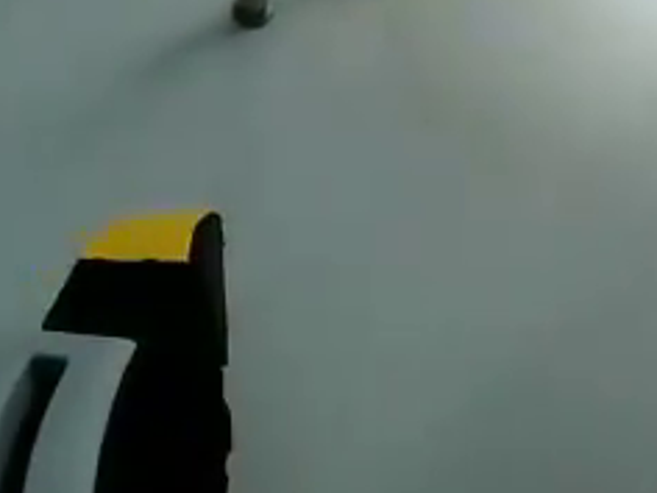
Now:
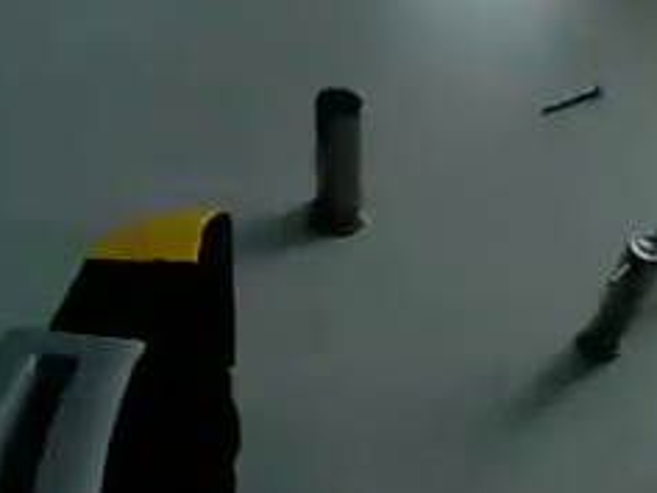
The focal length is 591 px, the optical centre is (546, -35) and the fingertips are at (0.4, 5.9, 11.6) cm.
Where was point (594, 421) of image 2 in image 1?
[224, 78]
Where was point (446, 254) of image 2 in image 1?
out of view
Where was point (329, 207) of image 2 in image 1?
out of view
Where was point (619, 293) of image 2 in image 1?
out of view
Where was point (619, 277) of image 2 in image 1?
out of view
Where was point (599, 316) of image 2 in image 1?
out of view
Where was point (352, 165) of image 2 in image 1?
out of view
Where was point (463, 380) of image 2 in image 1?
[119, 35]
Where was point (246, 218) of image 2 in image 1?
out of view
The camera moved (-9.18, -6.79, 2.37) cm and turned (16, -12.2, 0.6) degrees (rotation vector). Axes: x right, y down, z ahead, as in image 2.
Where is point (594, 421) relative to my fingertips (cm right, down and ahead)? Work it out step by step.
Match in image 1: (224, 78)
Lens distortion: too large to triangulate
Estimated depth: about 16.5 cm
Right of the camera: about 1.7 cm
Down from the camera: about 16.4 cm
Offset = (right, down, depth) - fingertips = (1.7, 16.4, 16.5) - (0.4, 5.9, 11.6) = (1.3, 10.5, 4.9) cm
Would closing now pinch that exact spot? no
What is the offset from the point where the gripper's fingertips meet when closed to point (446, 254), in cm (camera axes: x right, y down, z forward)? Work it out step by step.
Match in image 1: out of view, so can't triangulate
Estimated depth: about 23.0 cm
Right of the camera: about -4.3 cm
Down from the camera: about 12.4 cm
Offset = (right, down, depth) - fingertips = (-4.3, 12.4, 23.0) - (0.4, 5.9, 11.6) = (-4.7, 6.5, 11.4) cm
Would closing now pinch that exact spot? no
